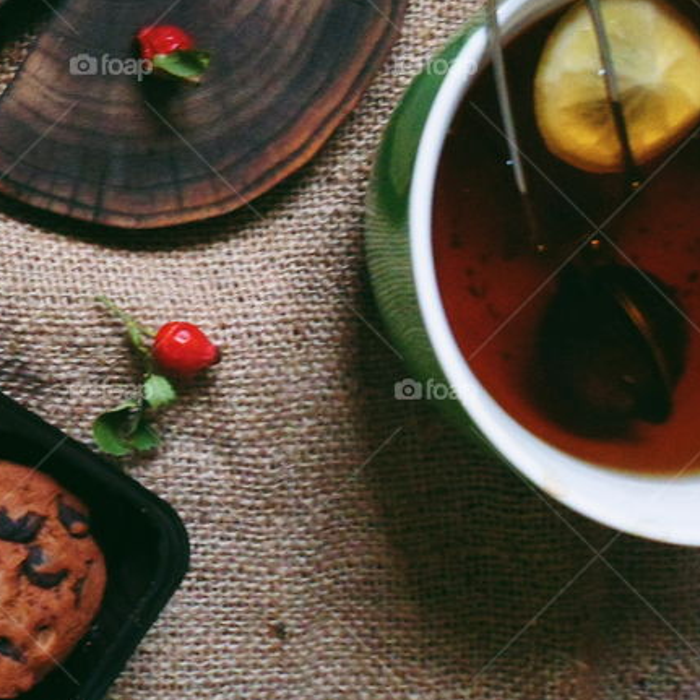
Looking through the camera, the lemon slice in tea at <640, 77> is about 37 cm away.
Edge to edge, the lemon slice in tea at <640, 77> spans 4 cm.
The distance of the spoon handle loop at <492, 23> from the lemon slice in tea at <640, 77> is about 4 cm.
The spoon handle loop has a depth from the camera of 35 cm.
